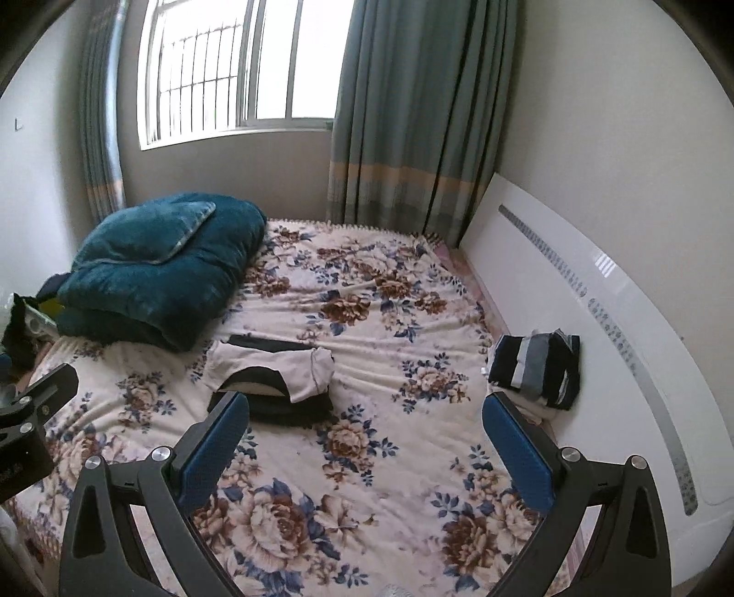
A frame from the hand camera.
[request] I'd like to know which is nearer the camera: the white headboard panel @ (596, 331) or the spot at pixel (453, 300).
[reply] the white headboard panel @ (596, 331)
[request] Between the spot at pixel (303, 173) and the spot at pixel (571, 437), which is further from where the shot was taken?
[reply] the spot at pixel (303, 173)
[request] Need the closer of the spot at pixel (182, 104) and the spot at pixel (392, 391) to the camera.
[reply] the spot at pixel (392, 391)
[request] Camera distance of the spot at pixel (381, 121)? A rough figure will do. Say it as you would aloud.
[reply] one hundred twenty-one centimetres
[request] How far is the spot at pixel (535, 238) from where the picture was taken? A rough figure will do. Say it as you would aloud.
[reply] ninety-five centimetres
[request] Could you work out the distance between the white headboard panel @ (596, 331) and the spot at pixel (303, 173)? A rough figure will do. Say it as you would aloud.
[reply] one hundred fifty-eight centimetres
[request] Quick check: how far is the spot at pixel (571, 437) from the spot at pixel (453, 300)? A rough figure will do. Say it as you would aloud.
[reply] sixty-seven centimetres
